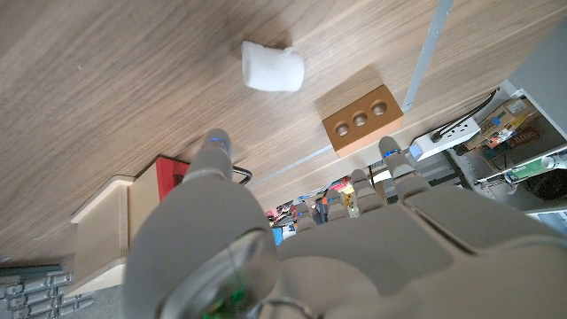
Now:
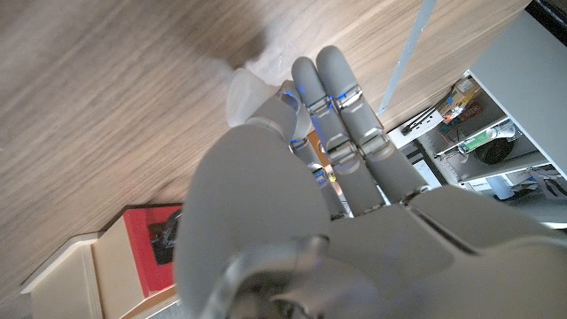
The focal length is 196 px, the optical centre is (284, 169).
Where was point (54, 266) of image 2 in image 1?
[98, 200]
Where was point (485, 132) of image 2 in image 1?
[539, 160]
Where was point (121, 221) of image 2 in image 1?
[153, 168]
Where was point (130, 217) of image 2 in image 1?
[161, 165]
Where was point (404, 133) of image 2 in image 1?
[434, 140]
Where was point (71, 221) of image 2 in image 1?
[116, 158]
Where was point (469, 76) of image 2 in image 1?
[523, 96]
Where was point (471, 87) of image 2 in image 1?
[524, 108]
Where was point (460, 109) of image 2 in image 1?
[509, 132]
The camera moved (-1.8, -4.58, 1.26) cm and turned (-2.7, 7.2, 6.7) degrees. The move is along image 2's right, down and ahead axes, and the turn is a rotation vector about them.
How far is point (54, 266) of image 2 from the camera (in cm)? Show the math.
In image 1: (98, 200)
Lens distortion: small, but non-square pixels can throw off triangulation
Depth by eye ≈ 23.9 cm
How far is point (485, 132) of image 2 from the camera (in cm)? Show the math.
In image 1: (539, 160)
Lens distortion: small
With the camera's turn undone = (539, 160) rotated by (2.7, -7.2, -6.7) degrees = (480, 128)
Shift in x = 480 - 485 = -5 px, too small to triangulate
Depth by eye ≈ 136.8 cm
